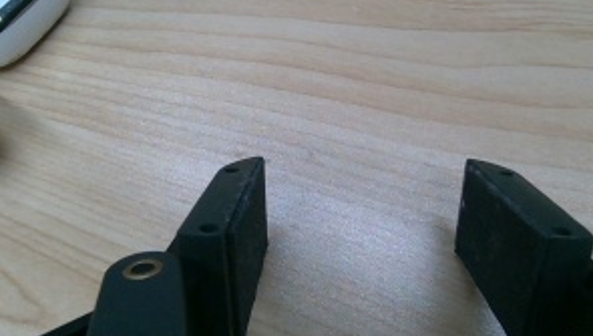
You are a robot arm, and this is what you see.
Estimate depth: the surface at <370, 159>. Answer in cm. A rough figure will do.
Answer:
About 12 cm from the camera.
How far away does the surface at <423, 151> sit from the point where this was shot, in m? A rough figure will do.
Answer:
Roughly 0.12 m.
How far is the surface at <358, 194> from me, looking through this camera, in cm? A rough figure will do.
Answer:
Estimated at 12 cm.
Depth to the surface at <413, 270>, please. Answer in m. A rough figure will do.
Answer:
About 0.10 m from the camera.
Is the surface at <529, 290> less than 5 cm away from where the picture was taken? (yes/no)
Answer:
No.
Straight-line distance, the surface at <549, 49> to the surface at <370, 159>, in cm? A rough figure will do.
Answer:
I'd say 8 cm.
